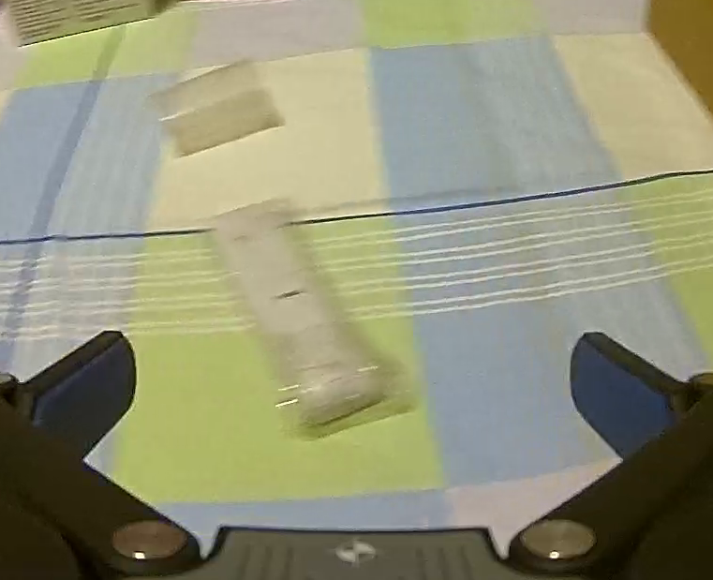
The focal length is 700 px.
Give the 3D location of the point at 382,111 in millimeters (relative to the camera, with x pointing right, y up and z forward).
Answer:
(18, 120, 461)

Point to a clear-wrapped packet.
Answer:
(308, 322)

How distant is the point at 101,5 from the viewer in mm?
533

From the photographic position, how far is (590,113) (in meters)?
0.450

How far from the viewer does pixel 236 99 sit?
436mm

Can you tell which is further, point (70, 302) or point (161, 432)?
point (70, 302)

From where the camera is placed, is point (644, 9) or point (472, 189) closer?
point (472, 189)

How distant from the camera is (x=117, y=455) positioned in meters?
0.305

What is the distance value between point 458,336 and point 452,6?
0.333 meters

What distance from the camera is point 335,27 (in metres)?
0.534

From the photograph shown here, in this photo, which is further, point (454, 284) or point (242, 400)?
point (454, 284)

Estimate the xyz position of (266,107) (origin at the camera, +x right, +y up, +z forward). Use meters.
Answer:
(-0.060, 0.120, 0.449)

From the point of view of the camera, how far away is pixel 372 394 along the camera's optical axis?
31.3 cm

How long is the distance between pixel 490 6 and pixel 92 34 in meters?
0.347

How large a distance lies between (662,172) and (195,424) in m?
0.314

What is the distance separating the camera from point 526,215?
39.4 centimetres

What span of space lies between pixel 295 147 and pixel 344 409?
19.8 cm

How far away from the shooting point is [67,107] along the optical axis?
482 mm
